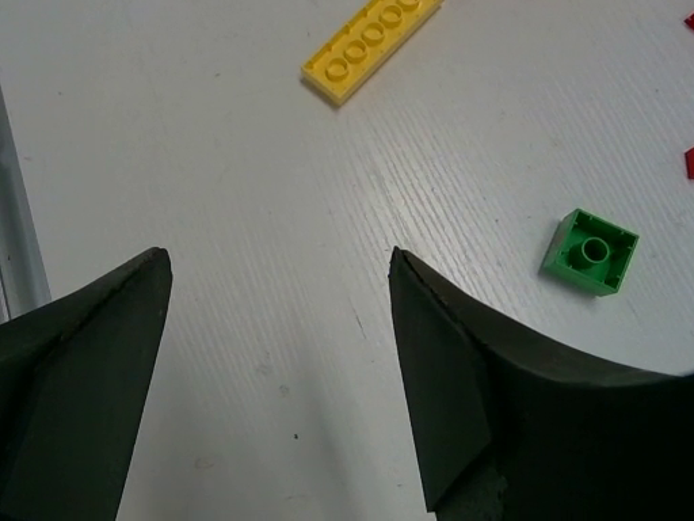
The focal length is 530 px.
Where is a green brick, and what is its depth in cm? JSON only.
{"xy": [588, 255], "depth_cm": 27.0}
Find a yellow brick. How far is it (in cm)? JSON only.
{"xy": [374, 33], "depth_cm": 32.2}
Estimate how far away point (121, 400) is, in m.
0.112
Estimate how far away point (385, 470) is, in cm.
25.9
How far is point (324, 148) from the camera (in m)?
0.311
